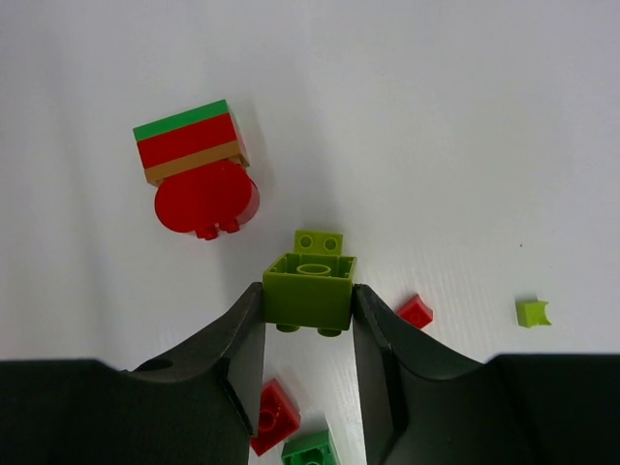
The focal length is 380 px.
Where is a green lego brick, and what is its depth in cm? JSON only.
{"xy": [216, 108], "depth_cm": 24.6}
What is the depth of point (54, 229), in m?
0.270
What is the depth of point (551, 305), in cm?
26.0
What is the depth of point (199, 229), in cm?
23.9
